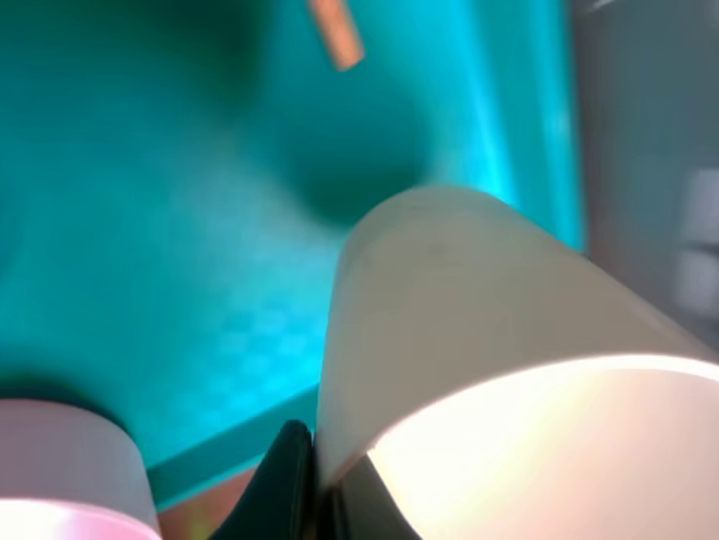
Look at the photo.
The distance between the lens and the surface at [599, 324] is 74 millimeters.
The distance between the lens and the surface at [164, 174] is 134 millimeters.
The distance between the lens and the surface at [676, 125] is 124 millimeters.
